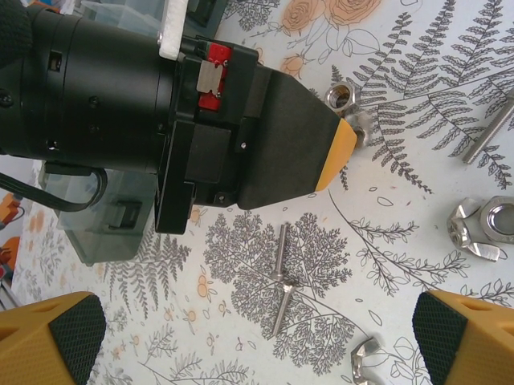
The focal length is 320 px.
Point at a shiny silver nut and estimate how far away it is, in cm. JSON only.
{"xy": [341, 96], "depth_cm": 18.7}
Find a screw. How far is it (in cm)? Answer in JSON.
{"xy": [502, 118], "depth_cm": 13.3}
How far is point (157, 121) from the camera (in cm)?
11.3
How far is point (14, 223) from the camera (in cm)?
65.6
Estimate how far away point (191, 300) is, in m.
0.253
